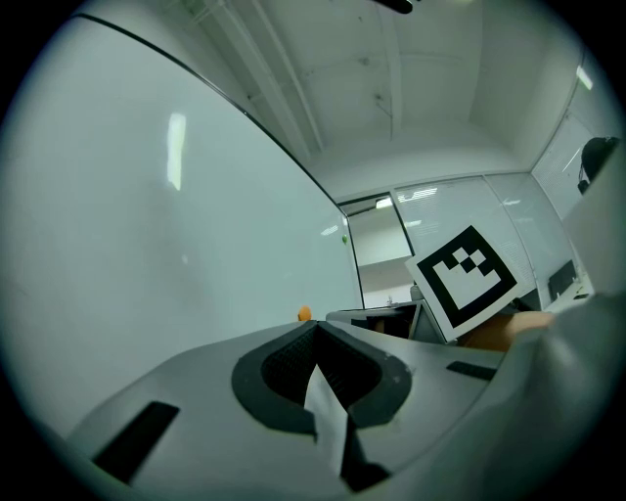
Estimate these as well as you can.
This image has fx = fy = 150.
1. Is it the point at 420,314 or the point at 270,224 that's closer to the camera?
point at 420,314
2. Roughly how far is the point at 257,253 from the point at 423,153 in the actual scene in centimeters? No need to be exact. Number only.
227
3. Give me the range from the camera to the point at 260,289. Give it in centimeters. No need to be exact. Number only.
19
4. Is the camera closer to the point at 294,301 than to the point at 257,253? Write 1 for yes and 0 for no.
0
